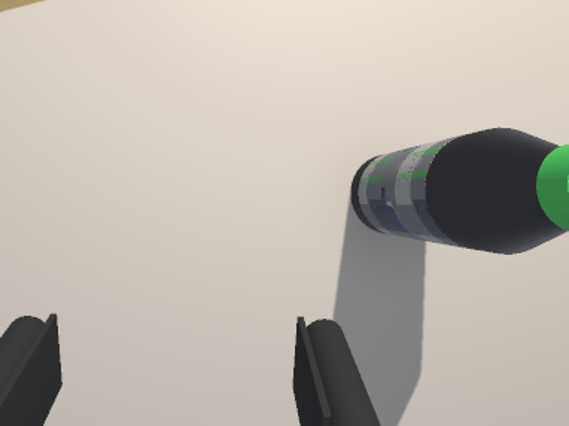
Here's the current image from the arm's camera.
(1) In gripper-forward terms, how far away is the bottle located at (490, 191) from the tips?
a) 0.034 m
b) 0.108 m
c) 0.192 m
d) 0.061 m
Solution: d) 0.061 m
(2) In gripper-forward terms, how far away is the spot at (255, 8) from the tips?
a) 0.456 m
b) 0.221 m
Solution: b) 0.221 m
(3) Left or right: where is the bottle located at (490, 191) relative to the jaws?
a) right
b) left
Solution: a) right
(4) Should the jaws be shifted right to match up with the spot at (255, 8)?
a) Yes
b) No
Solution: a) Yes
